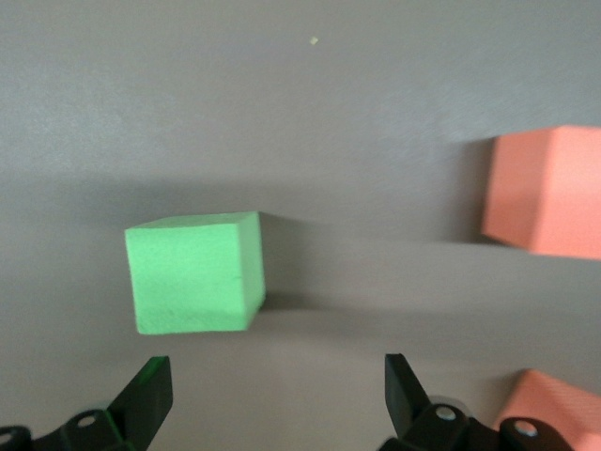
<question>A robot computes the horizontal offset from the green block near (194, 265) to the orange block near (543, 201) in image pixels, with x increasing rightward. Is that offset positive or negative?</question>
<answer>Positive</answer>
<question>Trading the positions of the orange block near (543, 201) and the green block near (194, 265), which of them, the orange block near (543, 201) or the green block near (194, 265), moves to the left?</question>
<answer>The orange block</answer>
